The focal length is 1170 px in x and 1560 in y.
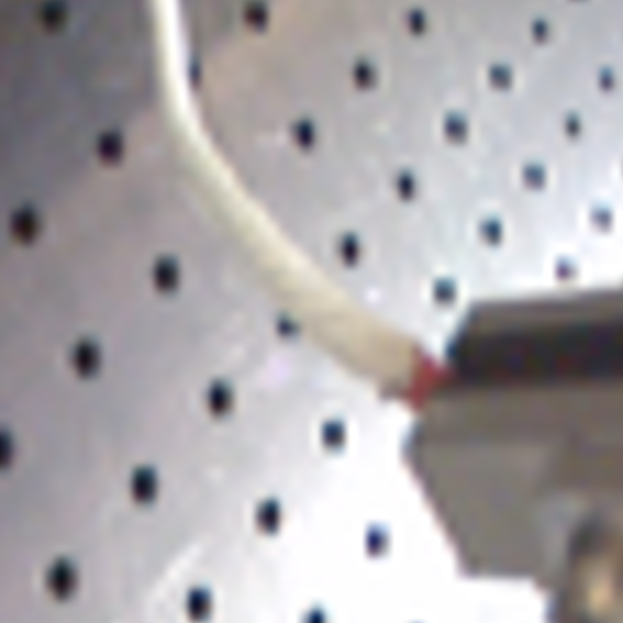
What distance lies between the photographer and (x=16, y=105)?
23.8cm

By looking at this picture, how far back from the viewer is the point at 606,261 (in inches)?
14.69

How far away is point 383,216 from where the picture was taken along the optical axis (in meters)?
0.306

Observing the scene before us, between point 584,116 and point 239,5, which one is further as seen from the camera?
point 584,116

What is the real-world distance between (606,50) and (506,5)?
5.3cm

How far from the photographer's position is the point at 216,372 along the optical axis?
0.878 ft

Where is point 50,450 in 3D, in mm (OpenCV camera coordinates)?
(-54, 22, 238)

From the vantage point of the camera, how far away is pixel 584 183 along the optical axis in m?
0.367

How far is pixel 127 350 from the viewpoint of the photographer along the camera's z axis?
25.3 cm

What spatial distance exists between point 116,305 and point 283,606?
0.070 metres

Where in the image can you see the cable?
(216,183)

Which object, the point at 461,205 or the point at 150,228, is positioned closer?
the point at 150,228

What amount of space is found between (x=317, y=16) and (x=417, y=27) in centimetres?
4.1

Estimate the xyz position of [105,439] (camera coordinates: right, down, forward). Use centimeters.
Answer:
(-4.4, 2.1, 24.7)

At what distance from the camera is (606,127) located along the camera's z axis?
377 millimetres

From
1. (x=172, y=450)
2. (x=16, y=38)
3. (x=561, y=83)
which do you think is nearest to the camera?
(x=16, y=38)

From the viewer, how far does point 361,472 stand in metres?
0.296

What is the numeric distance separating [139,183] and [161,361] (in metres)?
0.030
